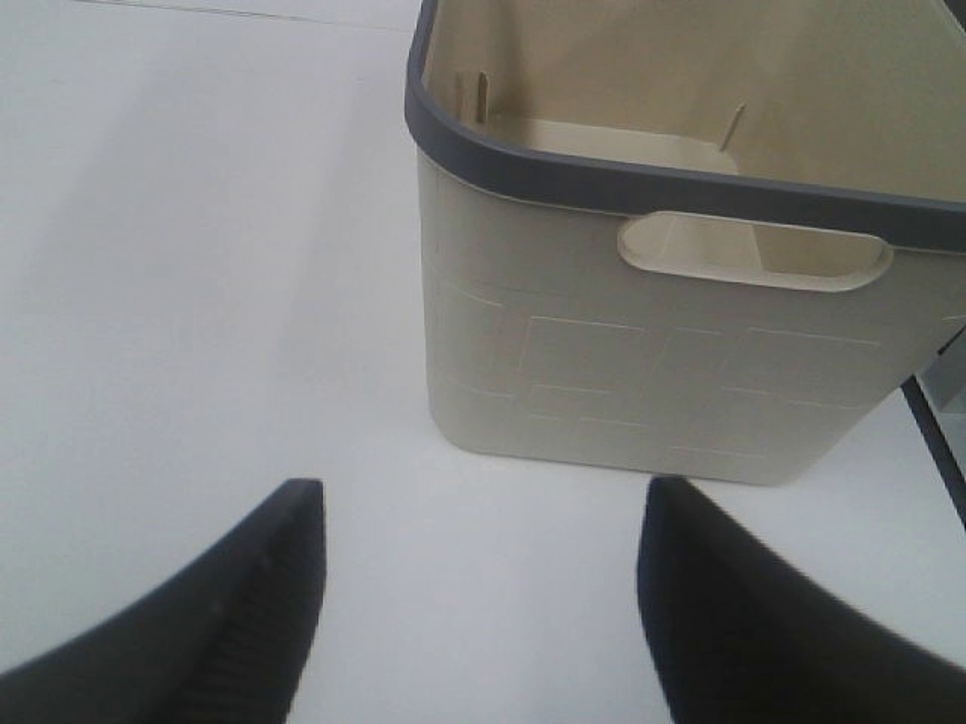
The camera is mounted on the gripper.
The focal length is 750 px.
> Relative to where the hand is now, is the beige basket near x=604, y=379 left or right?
right
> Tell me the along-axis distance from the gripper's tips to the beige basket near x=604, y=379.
205 mm
